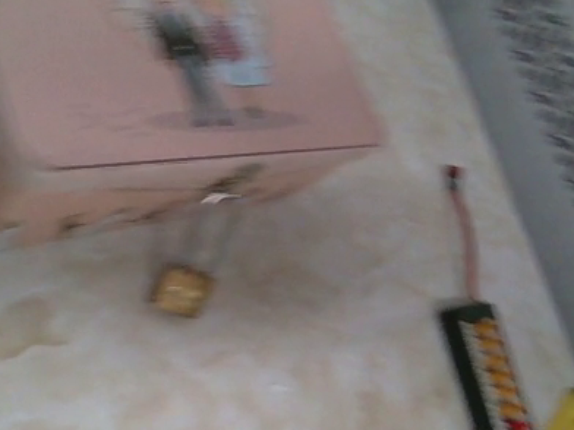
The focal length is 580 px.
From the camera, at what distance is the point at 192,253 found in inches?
13.61

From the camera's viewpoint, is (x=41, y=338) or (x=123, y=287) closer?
(x=41, y=338)

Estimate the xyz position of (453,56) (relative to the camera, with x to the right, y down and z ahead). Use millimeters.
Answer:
(201, -192, 748)

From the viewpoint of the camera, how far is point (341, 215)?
0.46 meters

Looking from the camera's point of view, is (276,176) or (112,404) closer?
(112,404)

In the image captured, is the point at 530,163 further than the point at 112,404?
Yes

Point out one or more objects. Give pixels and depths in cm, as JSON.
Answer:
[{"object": "pink tin box", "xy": [132, 59], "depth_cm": 25.6}, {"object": "marbled table", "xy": [205, 410], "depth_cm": 30.8}]

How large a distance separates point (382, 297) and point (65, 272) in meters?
0.26

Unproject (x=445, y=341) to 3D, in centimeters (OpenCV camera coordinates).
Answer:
(13.3, 10.7, 49.3)

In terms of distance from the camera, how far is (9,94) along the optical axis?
8.12 inches

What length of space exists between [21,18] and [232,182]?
0.13m

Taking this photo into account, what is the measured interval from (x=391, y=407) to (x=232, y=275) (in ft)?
0.52

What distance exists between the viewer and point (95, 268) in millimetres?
297

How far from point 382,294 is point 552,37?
1.526ft

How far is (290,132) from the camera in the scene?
315mm

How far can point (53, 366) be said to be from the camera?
26.0 centimetres

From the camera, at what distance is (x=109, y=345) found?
0.28 m

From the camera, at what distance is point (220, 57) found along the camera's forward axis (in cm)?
29.9
